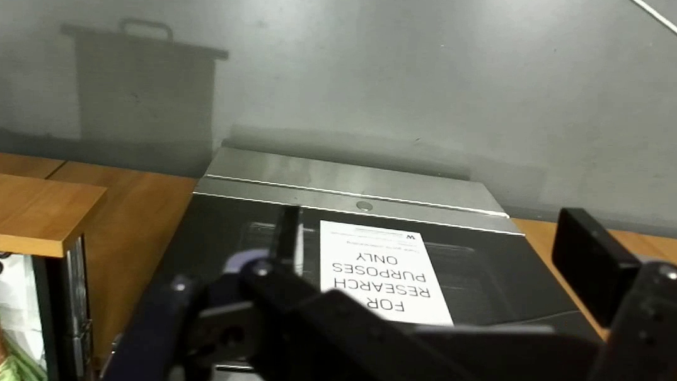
Input: In terms of distance to the camera, which is greater: the grey floor at column 383, row 64 or the notice at column 386, row 275?
Output: grey floor
Input: Of the drawer at column 24, row 209 and the surface at column 489, row 214, is the latter farther from the camera? (Y/N)
Output: Y
Input: whats closer to the camera the surface at column 170, row 121 or the surface at column 518, row 252
Output: surface at column 518, row 252
Input: What depth would a depth sensor at the camera report for the surface at column 335, row 86, in m? Roughly is fine.
Output: 1.25
Input: How much more remote from the camera is the surface at column 485, row 141 than the surface at column 213, row 177, in m? Roughly is fine.
Output: 0.22
